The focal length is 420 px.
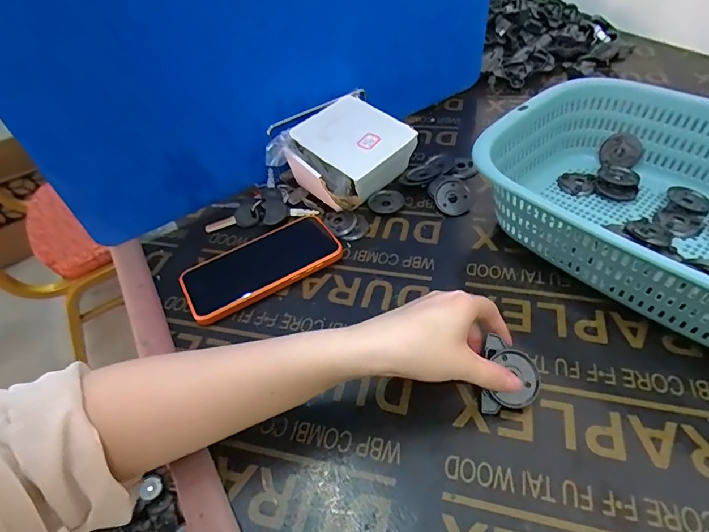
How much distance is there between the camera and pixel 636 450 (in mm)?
305

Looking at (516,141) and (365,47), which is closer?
(516,141)

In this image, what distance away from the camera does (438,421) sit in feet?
1.09

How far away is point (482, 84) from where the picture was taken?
27.39 inches

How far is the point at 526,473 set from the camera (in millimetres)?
301

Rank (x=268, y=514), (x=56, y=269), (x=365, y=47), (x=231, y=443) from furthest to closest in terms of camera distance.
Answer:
(x=56, y=269), (x=365, y=47), (x=231, y=443), (x=268, y=514)

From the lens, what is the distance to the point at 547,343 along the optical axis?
36.9 cm

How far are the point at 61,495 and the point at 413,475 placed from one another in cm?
22.4

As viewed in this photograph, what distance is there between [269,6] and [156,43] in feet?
0.46

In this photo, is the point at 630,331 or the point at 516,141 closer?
the point at 630,331

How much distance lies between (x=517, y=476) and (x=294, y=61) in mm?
450

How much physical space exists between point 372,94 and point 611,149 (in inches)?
12.38

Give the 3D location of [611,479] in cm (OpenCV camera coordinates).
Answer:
(17.8, 14.8, 29.4)

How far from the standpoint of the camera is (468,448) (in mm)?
316

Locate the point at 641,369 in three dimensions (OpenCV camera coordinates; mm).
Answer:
(233, 85, 344)

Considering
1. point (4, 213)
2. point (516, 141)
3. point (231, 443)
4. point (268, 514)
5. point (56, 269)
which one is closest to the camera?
point (268, 514)

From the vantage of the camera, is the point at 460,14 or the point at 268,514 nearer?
the point at 268,514

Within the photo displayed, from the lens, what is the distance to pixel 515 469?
30.3 cm

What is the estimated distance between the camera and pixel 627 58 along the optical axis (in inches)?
28.58

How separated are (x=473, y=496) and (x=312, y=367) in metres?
0.15

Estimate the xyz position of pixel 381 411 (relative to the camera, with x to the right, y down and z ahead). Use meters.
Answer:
(0.022, 0.118, 0.341)

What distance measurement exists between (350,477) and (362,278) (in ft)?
0.63

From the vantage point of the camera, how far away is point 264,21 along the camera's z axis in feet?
1.24
